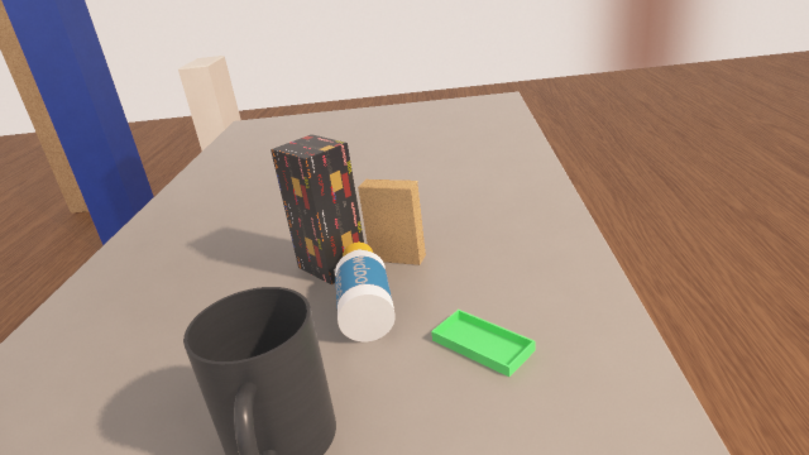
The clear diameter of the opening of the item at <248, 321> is 73 mm.
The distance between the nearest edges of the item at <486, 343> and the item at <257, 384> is 101 mm.
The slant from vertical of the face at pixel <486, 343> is 90°.
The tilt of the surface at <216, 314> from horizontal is 89°.
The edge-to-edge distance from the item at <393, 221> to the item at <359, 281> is 21 mm.
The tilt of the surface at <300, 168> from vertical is 1°.
